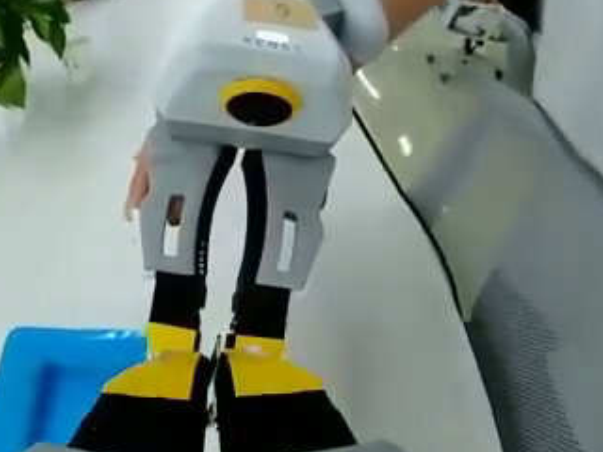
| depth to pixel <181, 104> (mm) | 132 |
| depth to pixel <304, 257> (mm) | 173 |
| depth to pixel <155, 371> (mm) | 96 |
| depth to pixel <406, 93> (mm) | 2303 |
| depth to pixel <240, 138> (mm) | 162 |
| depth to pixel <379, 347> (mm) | 321 |
